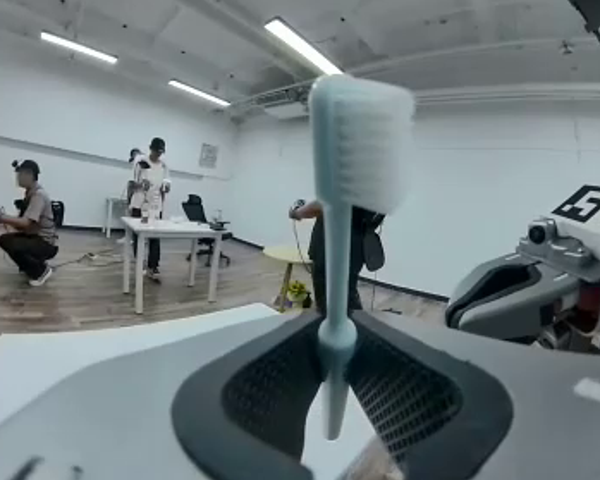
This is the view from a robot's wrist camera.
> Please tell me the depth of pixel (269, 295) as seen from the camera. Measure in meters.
about 3.216 m
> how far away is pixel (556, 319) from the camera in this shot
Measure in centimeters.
about 15.6 cm
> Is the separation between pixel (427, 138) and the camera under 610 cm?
yes
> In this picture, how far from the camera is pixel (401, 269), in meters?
about 3.732 m
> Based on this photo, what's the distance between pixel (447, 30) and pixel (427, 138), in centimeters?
about 163.3 cm
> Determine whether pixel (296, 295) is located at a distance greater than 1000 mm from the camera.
yes
